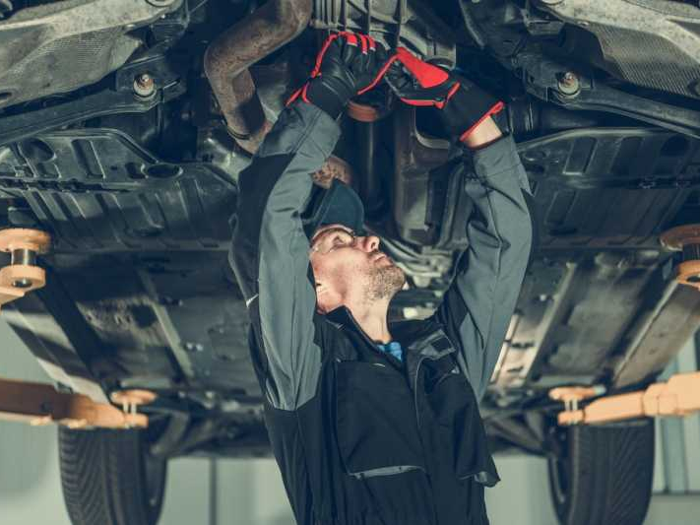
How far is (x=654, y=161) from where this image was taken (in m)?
3.42

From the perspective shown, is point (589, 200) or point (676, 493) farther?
point (676, 493)

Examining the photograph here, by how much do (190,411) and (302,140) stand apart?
244 cm

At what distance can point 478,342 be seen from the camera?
3148 mm

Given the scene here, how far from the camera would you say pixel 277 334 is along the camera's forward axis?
9.27 ft

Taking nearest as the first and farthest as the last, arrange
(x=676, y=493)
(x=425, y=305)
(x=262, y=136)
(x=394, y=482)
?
1. (x=394, y=482)
2. (x=262, y=136)
3. (x=425, y=305)
4. (x=676, y=493)

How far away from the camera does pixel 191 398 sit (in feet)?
16.2

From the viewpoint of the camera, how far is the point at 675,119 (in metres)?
3.14

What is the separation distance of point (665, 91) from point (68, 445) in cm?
298

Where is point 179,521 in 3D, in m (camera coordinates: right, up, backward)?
(-1.23, -1.86, -8.67)

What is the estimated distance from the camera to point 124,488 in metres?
4.99

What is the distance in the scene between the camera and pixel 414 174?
3.45 m

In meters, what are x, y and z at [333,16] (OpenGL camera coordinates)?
(-0.04, 0.59, -2.86)

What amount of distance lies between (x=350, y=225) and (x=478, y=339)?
1.70 ft

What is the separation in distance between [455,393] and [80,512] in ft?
8.42

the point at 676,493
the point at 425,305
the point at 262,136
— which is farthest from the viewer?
the point at 676,493

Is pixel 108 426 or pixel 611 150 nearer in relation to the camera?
pixel 611 150

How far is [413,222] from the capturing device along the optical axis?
12.0 ft

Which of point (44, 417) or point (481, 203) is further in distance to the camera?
point (44, 417)

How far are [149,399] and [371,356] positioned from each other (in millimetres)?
1993

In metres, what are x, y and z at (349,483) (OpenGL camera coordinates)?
(0.00, -0.52, -2.82)

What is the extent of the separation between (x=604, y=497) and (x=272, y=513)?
4.25m

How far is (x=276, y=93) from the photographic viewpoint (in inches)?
129
